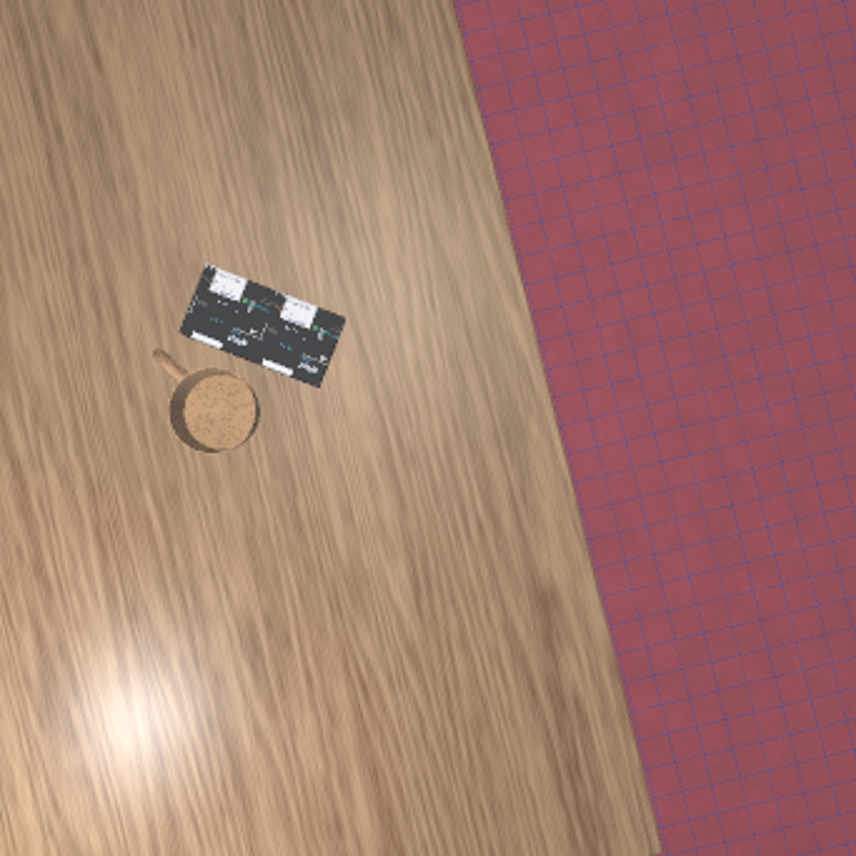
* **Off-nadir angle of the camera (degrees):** 5
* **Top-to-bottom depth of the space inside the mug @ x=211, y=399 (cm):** 9
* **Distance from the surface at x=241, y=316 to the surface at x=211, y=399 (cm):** 10
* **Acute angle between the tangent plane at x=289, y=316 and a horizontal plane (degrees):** 0
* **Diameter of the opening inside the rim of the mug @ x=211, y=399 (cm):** 8
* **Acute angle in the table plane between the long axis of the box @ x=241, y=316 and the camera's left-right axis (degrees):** 21
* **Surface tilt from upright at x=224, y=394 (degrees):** 90
